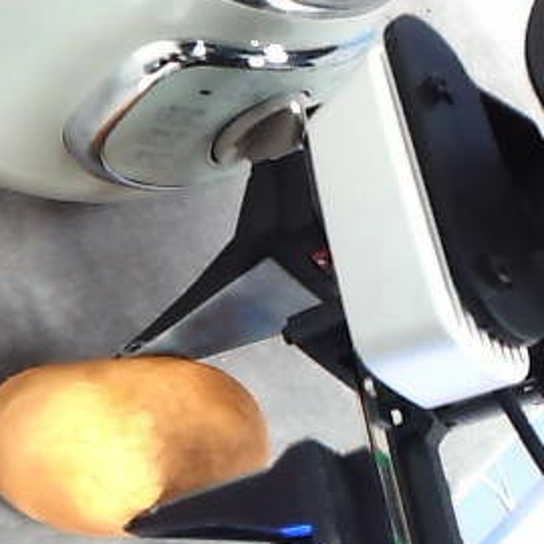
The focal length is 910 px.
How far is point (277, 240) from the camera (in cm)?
22.8
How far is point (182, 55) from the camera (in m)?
0.268
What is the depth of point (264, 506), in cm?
21.6
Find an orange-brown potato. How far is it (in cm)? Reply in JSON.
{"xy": [89, 442], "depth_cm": 25.5}
